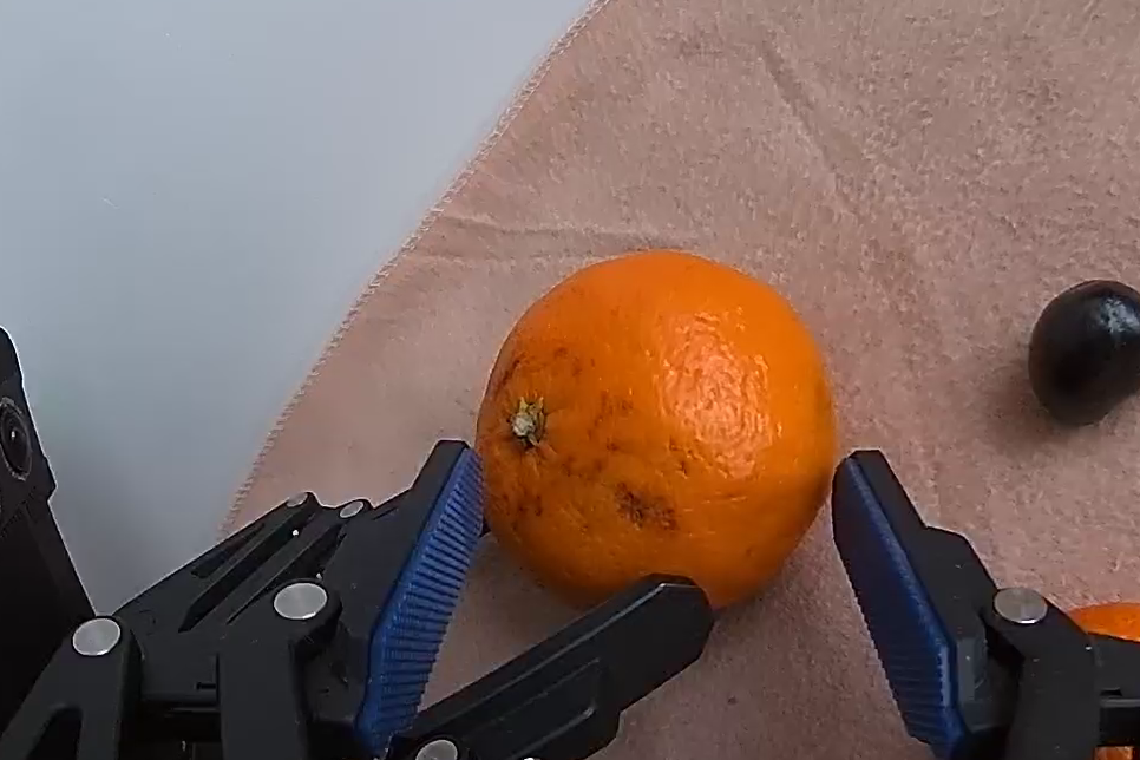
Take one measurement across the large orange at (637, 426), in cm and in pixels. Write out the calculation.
Physical size ≈ 6.5 cm
Edge pixels: (478, 422), (833, 432)
Size in pixels = sqrt((833 - 478)^2 + (432 - 422)^2) = 355 px
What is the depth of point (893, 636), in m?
0.081
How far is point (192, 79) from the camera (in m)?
0.166
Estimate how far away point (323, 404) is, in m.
0.228
